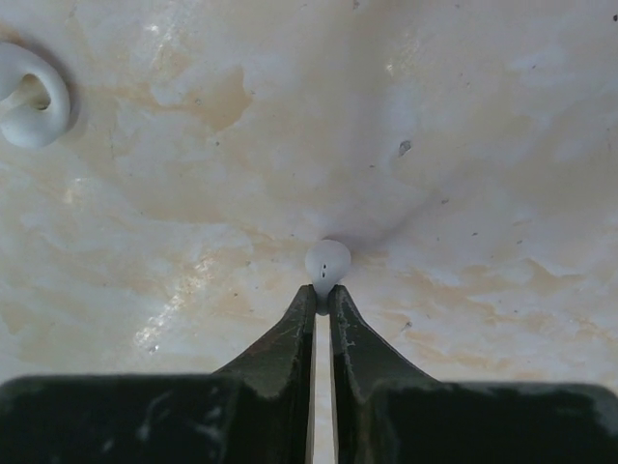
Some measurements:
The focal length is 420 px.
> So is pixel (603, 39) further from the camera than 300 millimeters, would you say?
Nope
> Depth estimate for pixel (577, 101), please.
120 millimeters
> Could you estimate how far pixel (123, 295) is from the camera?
173 millimeters
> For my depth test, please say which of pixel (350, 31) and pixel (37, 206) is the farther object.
Pixel (37, 206)
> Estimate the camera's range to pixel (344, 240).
153 millimeters
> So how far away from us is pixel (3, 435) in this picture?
32 millimeters
